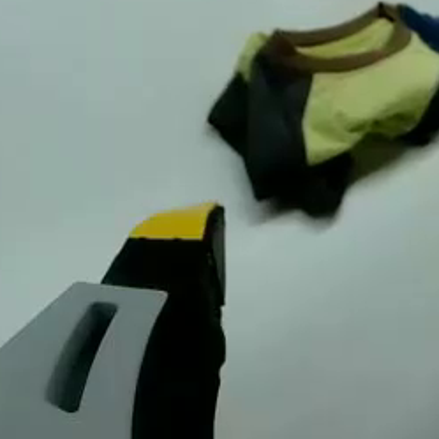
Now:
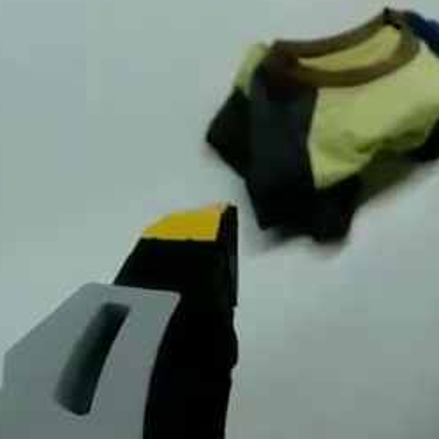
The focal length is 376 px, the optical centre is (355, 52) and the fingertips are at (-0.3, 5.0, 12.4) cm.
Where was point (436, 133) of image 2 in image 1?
[426, 118]
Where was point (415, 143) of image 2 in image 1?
[405, 127]
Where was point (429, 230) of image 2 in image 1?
[420, 211]
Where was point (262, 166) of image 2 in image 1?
[259, 146]
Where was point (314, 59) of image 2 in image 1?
[311, 47]
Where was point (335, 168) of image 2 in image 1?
[328, 146]
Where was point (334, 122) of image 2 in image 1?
[328, 105]
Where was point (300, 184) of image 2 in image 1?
[294, 162]
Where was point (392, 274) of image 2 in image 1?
[382, 249]
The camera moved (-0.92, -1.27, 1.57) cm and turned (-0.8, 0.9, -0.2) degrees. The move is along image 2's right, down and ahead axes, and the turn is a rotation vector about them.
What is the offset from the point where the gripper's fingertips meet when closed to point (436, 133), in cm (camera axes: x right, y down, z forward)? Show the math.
Same point in image 1: (426, 118)
Lens distortion: small
Corrected for the turn = (426, 118) rotated by (0.8, -0.9, 0.2) degrees = (420, 113)
Disparity in y = 113 - 133 = -20 px
Pixels from centre = 113 - 52 = 61 px
Depth = (focal length × move down - pixels from centre × move ahead) / disparity = (376 × (-1.27) - 61 × 1.57) / (-20) = (-477.52 - 95.77) / (-20) = -573.29 / (-20) = 28.7 cm
Right of the camera ≈ 6.4 cm
Down from the camera ≈ 6.3 cm
Offset = (right, down, depth) - fingertips = (6.4, 6.3, 28.7) - (-0.3, 5.0, 12.4) = (6.7, 1.3, 16.3) cm
Would the fingertips close on that exact spot? no
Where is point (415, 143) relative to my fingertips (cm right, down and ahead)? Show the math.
Same point in image 1: (405, 127)
Lens distortion: too large to triangulate
Depth ≈ 27.2 cm
Right of the camera ≈ 4.5 cm
Down from the camera ≈ 6.8 cm
Offset = (right, down, depth) - fingertips = (4.5, 6.8, 27.2) - (-0.3, 5.0, 12.4) = (4.8, 1.8, 14.8) cm
Would the fingertips close on that exact spot? no
